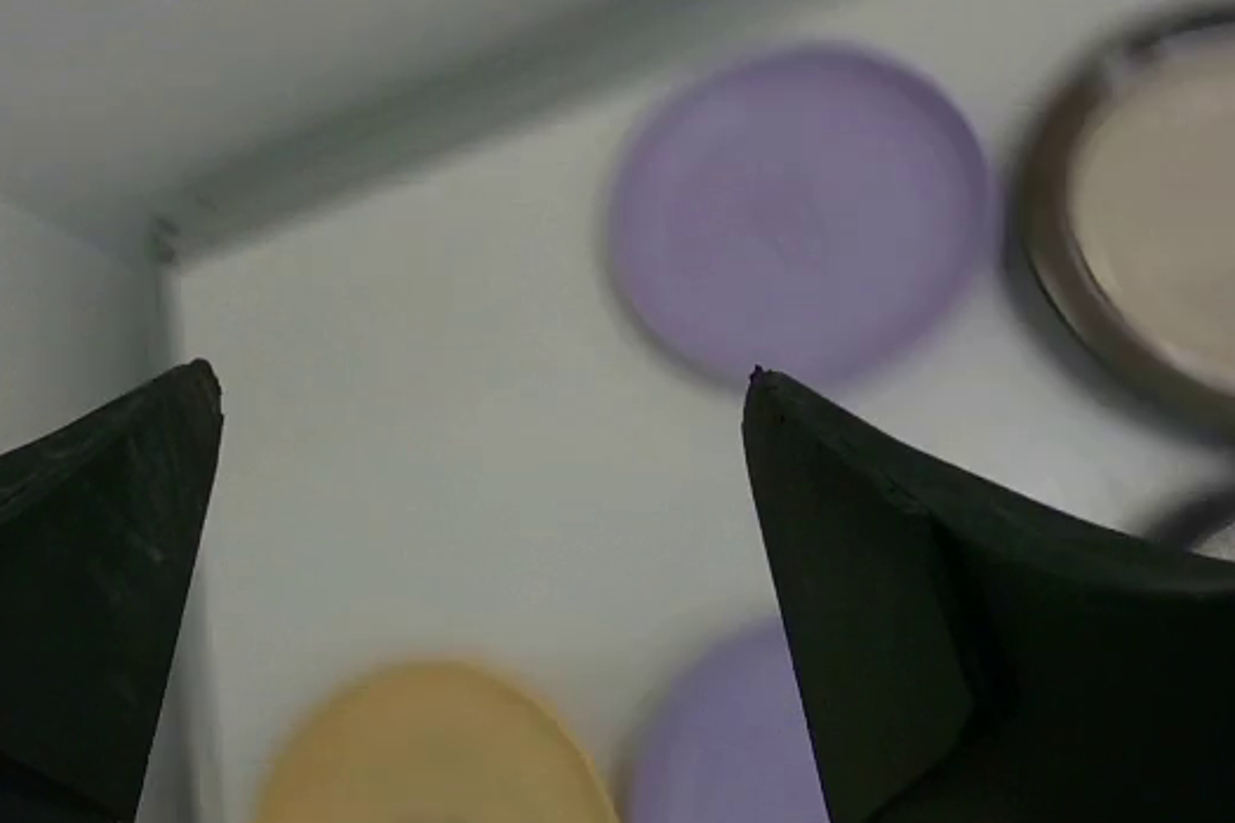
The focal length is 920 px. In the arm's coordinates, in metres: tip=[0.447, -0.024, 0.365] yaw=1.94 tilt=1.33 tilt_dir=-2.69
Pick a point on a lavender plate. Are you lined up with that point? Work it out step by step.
Lavender plate: pixel (805, 212)
Going straight down, the gripper lands at: (737, 603)
Gap right in the picture: about 0.060 m
Gap up in the picture: about 0.196 m
Picture right, in the arm's axes = (cos(yaw), sin(yaw)) = (cos(1.94), sin(1.94)) = (-0.361, 0.933)
Picture up, in the arm's axes = (-sin(yaw), cos(yaw)) = (-0.933, -0.361)
Move = gap right * picture right + gap up * picture up = 0.060 * (-0.361, 0.933) + 0.196 * (-0.933, -0.361) = (-0.205, -0.015) m
Goal = tip + move = (0.447, -0.024) + (-0.205, -0.015) = (0.242, -0.039) m
Distance to move = sqrt((-0.205)^2 + (-0.015)^2) = 0.206 m
Lined up (within 0.02 m)? 0.206 >= 0.02, so no
